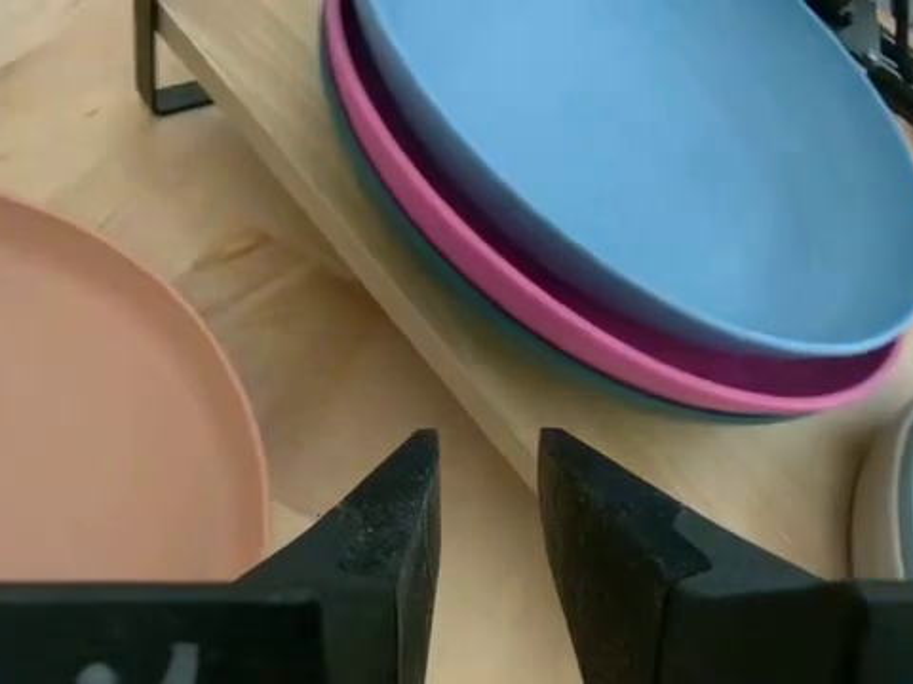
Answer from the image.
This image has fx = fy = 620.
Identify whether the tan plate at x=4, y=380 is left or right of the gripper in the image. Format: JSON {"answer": "left"}
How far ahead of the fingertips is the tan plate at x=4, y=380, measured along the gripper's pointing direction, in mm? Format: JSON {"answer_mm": 53}
